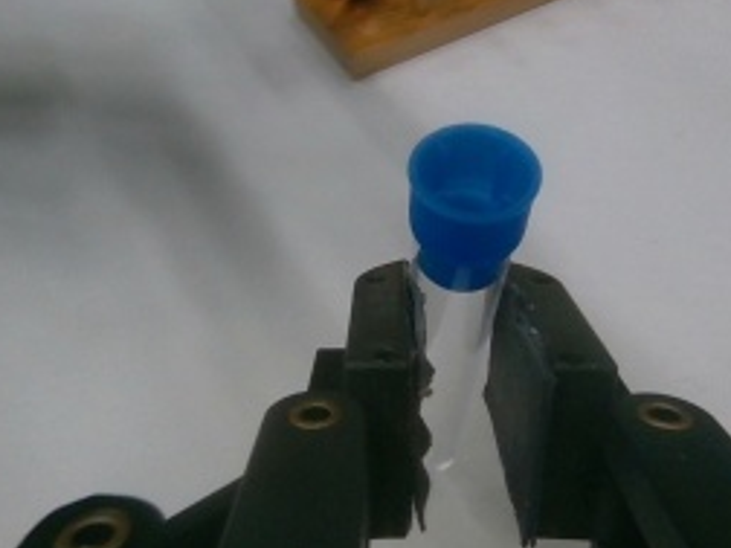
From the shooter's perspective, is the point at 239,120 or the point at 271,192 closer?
the point at 271,192

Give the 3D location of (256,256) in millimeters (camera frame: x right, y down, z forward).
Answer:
(-43, -7, 255)

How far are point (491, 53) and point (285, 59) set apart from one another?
0.339 ft

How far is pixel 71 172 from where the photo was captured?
0.947ft

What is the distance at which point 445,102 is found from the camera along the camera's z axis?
0.296 m

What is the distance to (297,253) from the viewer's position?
254 millimetres

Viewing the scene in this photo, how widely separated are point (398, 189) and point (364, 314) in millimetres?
187

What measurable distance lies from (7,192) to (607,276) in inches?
10.17

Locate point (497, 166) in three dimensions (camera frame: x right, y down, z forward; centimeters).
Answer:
(1.6, -1.3, 7.7)

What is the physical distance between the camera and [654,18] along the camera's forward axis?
1.051 feet

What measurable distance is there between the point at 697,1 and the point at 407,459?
1.129ft

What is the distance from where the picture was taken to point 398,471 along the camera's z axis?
78mm

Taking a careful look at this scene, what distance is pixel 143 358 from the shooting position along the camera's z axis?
0.765 ft

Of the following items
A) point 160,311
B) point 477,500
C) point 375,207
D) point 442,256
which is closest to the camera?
point 442,256

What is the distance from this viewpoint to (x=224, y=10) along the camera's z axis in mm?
349

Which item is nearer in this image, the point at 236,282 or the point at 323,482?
the point at 323,482

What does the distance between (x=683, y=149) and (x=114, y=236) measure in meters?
0.246

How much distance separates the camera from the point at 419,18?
30.9 cm

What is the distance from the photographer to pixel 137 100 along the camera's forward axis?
0.313m

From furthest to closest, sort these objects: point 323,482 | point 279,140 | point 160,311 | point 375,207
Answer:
point 279,140 → point 375,207 → point 160,311 → point 323,482

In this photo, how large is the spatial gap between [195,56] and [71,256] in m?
0.128

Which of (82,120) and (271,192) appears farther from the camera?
(82,120)

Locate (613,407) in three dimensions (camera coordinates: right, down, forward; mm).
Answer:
(29, 16, 73)
